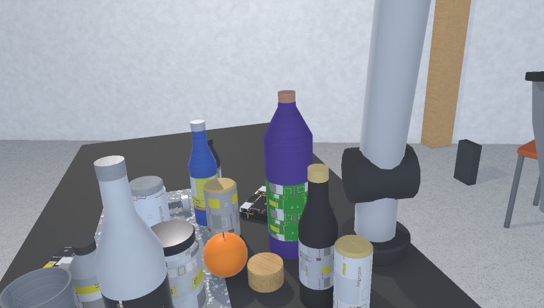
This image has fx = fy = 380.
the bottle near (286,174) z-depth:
25.5 inches.
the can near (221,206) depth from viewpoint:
28.7 inches.
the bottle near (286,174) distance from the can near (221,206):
6.3 inches.
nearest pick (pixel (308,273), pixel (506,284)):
Pixel (308,273).
